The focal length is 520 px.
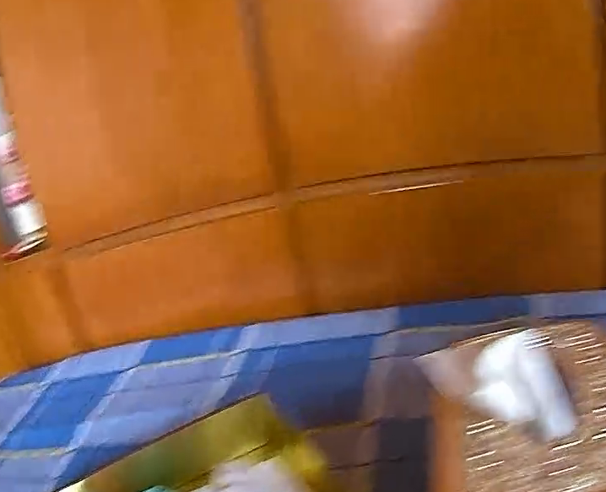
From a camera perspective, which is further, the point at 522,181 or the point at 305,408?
the point at 522,181

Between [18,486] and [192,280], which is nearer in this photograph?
[18,486]

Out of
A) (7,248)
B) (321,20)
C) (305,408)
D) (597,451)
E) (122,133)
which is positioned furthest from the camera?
(7,248)

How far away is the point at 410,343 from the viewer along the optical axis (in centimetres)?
52.6

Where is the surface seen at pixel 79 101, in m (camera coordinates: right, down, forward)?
(-0.304, -0.206, 0.639)

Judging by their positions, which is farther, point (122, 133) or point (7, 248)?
point (7, 248)

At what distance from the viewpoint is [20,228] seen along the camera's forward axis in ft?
4.286

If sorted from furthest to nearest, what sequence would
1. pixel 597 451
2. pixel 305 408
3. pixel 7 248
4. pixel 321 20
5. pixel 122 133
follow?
pixel 7 248 → pixel 122 133 → pixel 321 20 → pixel 305 408 → pixel 597 451

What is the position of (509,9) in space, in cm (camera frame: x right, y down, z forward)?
(20.1, -26.9, 49.4)

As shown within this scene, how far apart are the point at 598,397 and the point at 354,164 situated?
1.358 ft

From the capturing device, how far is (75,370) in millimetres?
705

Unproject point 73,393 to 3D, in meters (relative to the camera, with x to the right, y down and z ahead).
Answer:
(-0.321, 0.177, 0.641)

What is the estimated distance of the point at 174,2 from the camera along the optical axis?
572 mm

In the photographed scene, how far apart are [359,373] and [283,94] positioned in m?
0.323

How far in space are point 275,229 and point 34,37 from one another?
0.456 metres

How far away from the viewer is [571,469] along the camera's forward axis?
19.2 cm

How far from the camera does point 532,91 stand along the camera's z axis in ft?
1.699

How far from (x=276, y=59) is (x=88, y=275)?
40.2cm

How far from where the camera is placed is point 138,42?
1.957 feet

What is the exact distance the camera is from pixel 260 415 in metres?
0.424

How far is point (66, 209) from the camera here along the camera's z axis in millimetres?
699

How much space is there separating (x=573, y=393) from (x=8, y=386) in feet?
2.690

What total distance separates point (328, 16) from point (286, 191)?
0.698 feet
